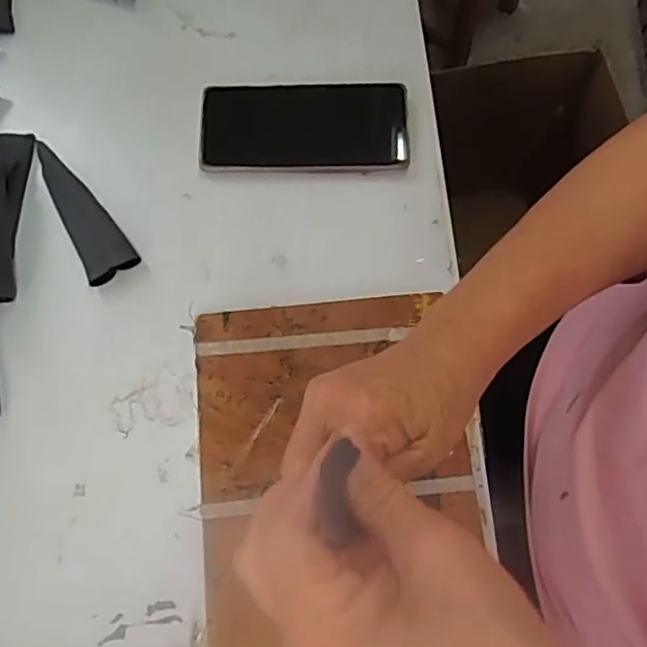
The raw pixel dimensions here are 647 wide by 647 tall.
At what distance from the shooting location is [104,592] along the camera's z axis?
0.391 metres

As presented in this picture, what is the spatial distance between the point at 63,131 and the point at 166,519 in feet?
1.042

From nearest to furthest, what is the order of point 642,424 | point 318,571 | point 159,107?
point 318,571
point 642,424
point 159,107

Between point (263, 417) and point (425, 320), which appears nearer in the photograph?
point (425, 320)

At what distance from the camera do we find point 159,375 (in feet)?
1.422

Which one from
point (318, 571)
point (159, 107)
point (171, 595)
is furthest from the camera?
point (159, 107)

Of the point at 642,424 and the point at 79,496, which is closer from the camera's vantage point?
the point at 642,424

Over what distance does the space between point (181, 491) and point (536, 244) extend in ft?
0.901

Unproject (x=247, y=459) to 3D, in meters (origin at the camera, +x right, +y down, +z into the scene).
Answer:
(-0.050, 0.090, 0.402)

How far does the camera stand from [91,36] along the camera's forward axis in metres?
0.527

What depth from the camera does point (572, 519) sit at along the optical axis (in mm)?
371

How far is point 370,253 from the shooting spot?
0.465m

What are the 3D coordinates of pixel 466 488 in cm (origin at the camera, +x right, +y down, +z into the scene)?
(9.4, 10.8, 39.2)

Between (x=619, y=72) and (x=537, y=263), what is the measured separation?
1.419 m

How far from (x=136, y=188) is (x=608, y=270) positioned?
34.7 cm

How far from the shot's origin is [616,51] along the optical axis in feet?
4.828

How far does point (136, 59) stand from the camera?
1.704ft

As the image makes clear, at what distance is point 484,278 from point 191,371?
22.1 cm

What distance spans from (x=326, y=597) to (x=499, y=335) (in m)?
0.168

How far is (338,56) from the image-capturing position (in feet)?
1.905

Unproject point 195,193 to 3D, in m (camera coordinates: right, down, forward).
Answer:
(-0.099, -0.100, 0.475)

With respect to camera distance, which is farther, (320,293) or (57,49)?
(57,49)

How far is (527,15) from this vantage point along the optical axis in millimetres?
1439
